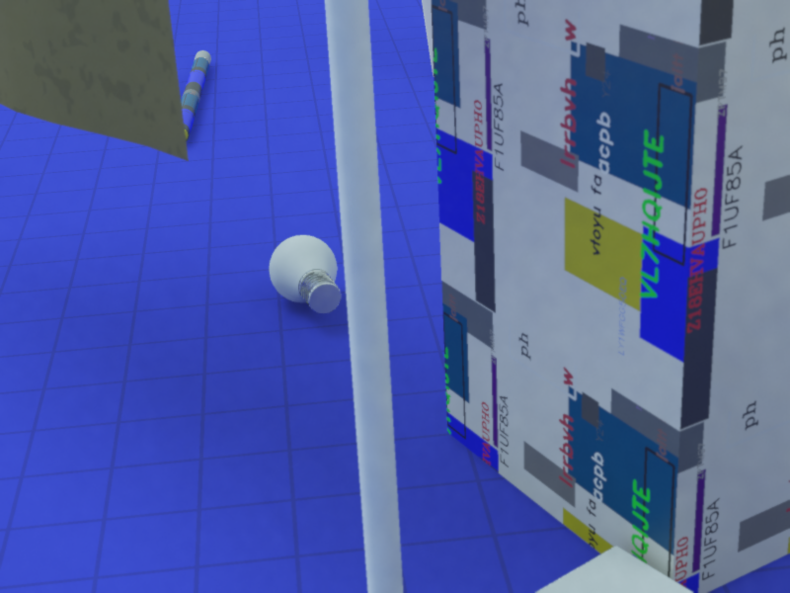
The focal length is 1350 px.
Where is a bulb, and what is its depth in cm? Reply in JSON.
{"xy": [306, 273], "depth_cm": 46.2}
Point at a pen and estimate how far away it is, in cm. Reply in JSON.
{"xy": [195, 89], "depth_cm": 69.1}
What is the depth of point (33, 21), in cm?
27.3
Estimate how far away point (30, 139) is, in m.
0.658
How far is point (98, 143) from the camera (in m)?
0.648
